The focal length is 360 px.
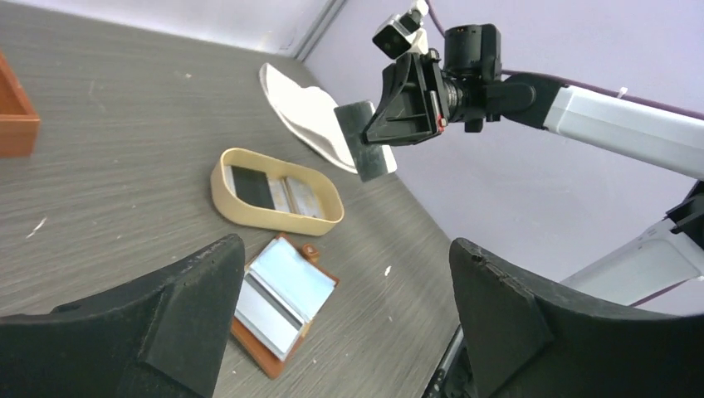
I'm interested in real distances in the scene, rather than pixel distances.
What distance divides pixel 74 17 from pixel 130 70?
0.103 m

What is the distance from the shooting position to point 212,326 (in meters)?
0.114

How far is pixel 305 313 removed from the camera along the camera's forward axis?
0.416 metres

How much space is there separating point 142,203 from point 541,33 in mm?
725

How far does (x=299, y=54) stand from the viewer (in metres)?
0.927

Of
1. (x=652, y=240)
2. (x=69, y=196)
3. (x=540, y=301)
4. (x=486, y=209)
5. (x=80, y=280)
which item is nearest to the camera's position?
(x=540, y=301)

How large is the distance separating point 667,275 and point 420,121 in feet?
1.064

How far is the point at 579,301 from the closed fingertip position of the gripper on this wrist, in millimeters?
89

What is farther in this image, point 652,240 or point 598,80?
point 598,80

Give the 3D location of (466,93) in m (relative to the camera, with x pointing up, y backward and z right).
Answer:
(0.135, -0.446, 0.143)

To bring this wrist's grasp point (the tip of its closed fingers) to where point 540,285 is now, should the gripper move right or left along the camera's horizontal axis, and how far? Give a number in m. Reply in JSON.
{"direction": "right", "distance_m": 0.050}

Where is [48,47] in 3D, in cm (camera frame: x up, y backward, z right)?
(18.7, -43.2, -36.9)

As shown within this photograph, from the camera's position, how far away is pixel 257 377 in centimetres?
34.5

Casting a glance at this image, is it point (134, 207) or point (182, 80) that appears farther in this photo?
point (182, 80)

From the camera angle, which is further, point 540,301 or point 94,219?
point 94,219

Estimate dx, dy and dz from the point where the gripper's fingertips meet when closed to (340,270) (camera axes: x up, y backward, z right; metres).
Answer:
(-0.083, -0.370, -0.013)

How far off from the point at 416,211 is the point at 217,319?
28.15 inches

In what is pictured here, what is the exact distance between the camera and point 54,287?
0.286m

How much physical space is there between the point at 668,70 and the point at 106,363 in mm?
822

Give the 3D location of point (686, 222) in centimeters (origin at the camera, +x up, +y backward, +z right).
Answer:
(-2.3, -38.0, 35.9)

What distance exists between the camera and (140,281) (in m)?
0.095

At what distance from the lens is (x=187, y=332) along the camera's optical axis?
9.6cm

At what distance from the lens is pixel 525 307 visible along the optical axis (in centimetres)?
8.3

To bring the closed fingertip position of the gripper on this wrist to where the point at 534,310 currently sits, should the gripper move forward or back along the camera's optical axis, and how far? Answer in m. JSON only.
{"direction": "back", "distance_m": 0.070}

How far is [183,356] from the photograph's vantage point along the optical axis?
0.094 meters

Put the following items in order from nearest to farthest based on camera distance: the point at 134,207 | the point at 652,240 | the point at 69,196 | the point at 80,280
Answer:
the point at 80,280
the point at 69,196
the point at 134,207
the point at 652,240

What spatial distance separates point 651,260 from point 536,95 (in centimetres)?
22.7
